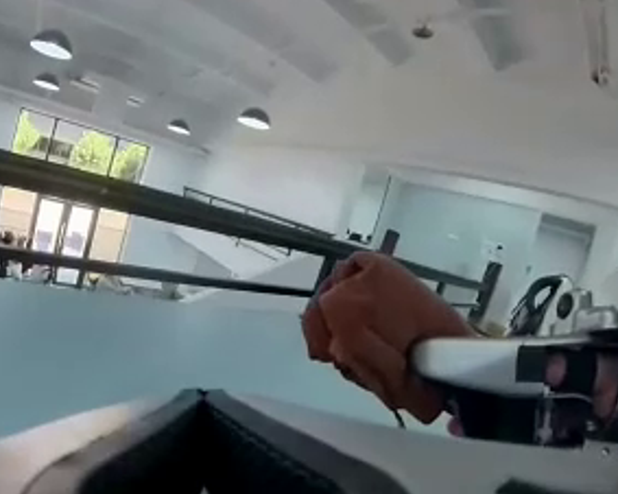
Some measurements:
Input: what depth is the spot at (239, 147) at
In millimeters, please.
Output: 6310
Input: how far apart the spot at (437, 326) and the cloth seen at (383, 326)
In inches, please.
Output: 1.4
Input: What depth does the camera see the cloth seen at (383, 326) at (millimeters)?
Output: 196
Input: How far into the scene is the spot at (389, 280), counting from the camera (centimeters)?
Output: 20.4
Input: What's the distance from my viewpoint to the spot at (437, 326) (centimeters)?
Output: 20.5
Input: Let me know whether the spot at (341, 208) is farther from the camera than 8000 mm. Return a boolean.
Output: False
